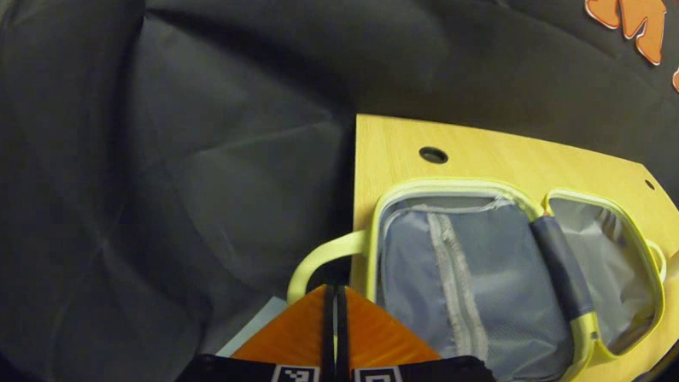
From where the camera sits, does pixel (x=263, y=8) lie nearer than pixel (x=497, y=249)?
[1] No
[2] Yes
1
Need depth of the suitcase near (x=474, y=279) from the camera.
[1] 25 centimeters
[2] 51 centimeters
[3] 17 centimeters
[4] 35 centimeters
3
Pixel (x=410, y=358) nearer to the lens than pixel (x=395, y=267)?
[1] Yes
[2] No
1
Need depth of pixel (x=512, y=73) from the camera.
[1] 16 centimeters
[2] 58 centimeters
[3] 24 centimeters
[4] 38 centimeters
4
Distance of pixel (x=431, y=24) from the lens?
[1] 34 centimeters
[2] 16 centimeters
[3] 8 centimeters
1
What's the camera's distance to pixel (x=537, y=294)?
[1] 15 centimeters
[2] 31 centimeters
1
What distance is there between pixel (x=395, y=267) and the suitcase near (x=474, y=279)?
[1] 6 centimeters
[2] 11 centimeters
1
